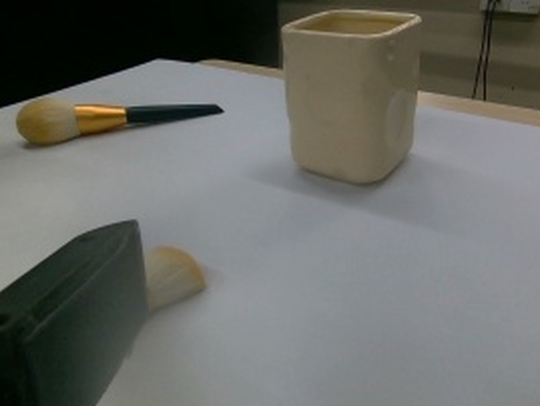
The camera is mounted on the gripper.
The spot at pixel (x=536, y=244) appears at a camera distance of 24.5 centimetres.
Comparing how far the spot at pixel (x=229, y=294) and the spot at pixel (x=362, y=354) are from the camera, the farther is the spot at pixel (x=229, y=294).
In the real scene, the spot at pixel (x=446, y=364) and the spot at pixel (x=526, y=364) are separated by 3.5 centimetres, point to point.
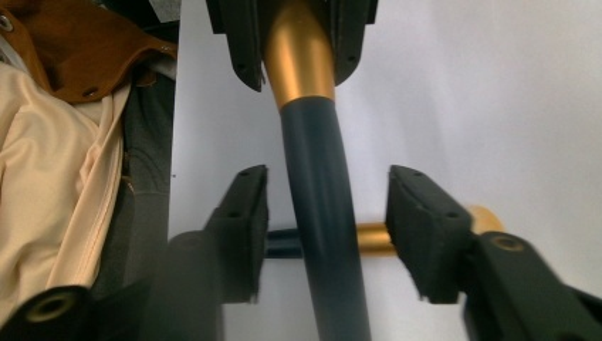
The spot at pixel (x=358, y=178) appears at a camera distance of 17.8 centimetres.
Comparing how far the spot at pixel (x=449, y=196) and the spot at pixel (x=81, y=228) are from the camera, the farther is the spot at pixel (x=81, y=228).
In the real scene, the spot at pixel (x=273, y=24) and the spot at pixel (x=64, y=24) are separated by 32.5 centimetres, point to point.
